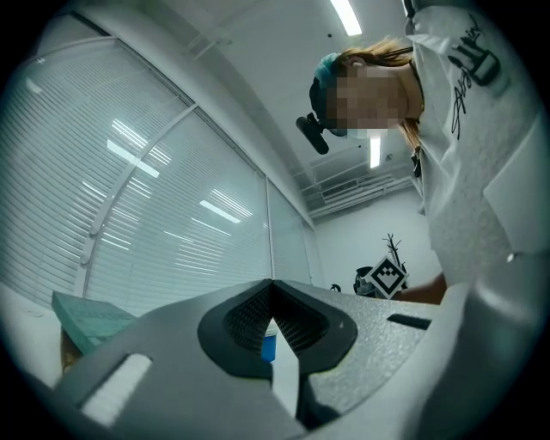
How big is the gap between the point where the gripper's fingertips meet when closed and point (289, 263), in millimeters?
1380

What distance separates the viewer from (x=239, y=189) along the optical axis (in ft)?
3.566

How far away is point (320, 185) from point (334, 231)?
1.284m

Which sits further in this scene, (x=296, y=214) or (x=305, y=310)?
(x=296, y=214)

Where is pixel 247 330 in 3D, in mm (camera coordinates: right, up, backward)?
(-17, -80, -71)

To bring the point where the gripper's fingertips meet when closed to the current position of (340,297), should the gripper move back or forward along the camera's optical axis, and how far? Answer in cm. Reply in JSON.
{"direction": "back", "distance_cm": 4.0}

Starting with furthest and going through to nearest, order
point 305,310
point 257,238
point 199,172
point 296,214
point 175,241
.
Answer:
point 296,214 → point 257,238 → point 199,172 → point 175,241 → point 305,310

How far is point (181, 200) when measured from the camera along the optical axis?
0.594 metres

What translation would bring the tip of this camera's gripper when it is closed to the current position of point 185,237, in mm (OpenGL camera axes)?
(-432, -55, -444)

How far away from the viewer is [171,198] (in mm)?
545

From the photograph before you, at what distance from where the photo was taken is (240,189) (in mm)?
1100

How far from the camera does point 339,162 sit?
272.5cm

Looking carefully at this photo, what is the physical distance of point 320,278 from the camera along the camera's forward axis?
2.324m

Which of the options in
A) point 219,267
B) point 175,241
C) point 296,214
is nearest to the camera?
point 175,241

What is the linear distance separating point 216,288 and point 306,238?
199.9 cm

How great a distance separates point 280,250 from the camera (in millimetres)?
1319

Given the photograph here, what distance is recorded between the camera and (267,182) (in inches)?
64.13

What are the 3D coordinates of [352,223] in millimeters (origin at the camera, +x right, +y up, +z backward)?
(2053, -218, -3006)

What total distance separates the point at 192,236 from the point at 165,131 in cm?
66.5

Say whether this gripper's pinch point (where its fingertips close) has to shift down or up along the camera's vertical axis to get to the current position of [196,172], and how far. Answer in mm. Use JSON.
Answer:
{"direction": "up", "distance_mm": 329}

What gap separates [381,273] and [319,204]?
353.6 centimetres

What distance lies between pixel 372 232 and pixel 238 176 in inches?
125.46

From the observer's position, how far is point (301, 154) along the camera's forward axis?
2537mm

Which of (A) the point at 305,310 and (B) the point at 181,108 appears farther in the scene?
(B) the point at 181,108

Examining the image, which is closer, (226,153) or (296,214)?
(226,153)

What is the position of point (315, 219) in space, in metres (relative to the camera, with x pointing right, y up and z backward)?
(1.255, -0.121, -3.655)

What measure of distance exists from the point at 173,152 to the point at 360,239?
3.555 m
